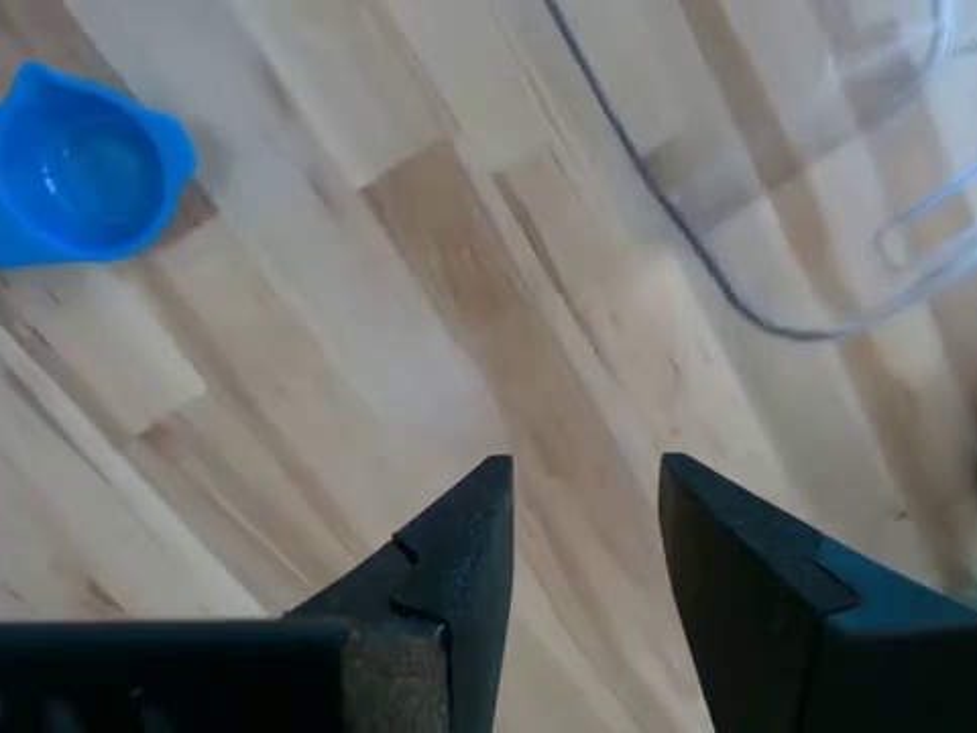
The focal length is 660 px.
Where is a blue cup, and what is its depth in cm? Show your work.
Pixel: (41, 182)
Edges: (14, 84), (38, 264)
Size in pixels = sqrt((38 - 14)^2 + (264 - 84)^2) = 182 px
True size ≈ 5.3 cm
Distance from the camera = focal length * true size / size in pixels = 660 * 5.3 / 182 = 19.2 cm
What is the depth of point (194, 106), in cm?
22.3
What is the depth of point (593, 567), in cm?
29.7
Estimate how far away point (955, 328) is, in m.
0.290
